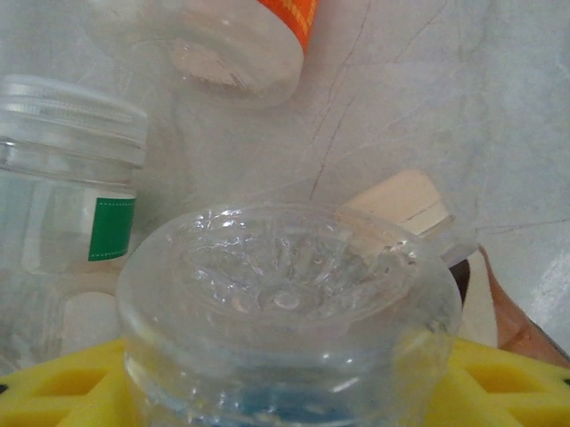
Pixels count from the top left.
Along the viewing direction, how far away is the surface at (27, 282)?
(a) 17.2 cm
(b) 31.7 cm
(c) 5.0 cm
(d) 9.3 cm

d

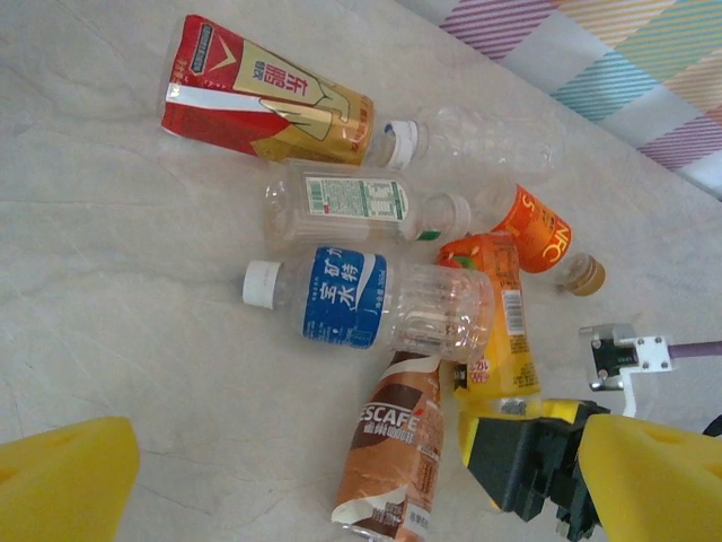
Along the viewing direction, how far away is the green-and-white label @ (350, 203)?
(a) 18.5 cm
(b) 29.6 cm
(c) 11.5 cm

b

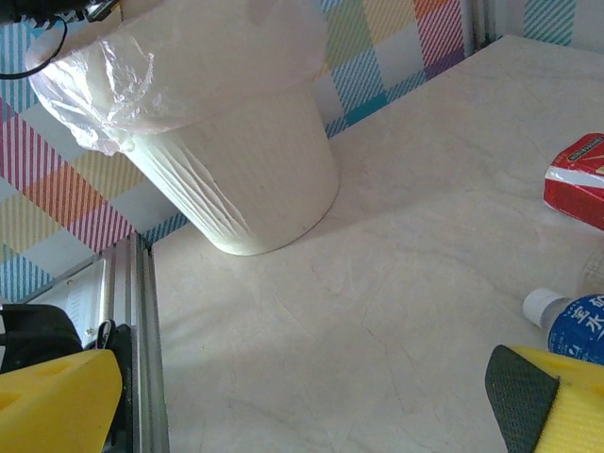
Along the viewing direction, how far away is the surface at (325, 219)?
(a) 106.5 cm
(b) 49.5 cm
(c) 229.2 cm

b

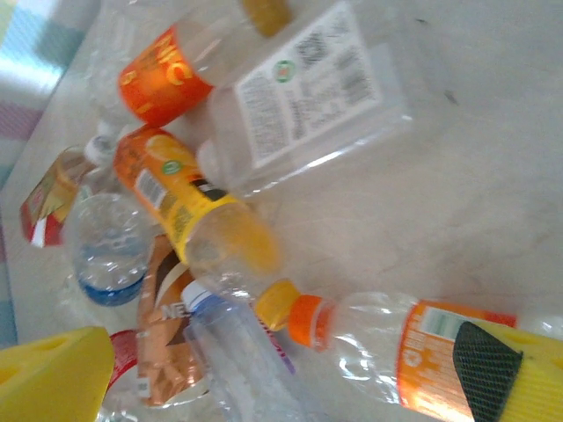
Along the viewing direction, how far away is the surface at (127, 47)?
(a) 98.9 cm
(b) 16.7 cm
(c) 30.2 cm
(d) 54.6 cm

c

